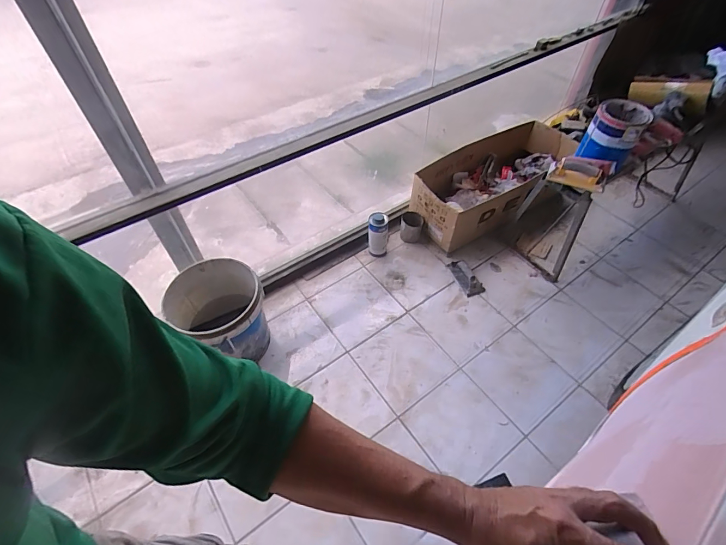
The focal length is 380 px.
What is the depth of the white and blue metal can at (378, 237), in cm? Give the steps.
Edge pixels: (378, 211), (378, 257)
Physical size: about 20.1 cm
Size in the image = 257 - 211 = 46 px
Depth = focal length * physical size / size in the image = 380 * 20.1 / 46 = 166.0 cm
